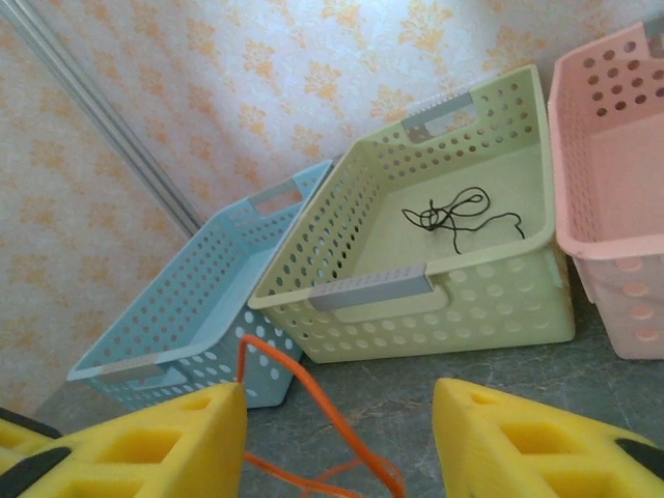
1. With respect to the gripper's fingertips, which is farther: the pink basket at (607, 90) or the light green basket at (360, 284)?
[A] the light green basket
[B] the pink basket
B
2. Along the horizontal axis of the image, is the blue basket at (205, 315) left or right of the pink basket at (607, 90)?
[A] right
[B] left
B
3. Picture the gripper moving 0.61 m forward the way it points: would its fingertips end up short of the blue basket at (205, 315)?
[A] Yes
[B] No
B
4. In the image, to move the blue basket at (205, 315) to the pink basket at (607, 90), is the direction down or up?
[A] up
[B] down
A
